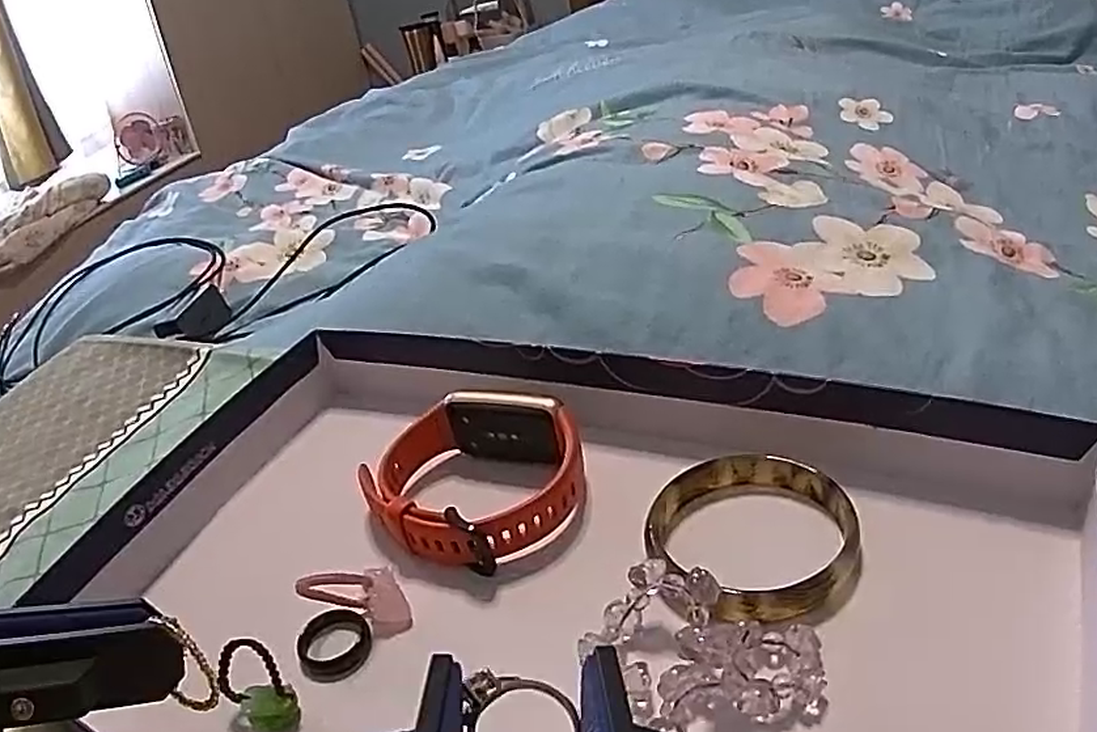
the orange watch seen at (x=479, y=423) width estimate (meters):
0.067
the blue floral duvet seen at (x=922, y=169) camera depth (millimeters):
625
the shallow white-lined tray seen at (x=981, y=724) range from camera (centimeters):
16.4
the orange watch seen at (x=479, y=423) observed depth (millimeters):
270
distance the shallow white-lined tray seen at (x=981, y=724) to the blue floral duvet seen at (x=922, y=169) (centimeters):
63.0
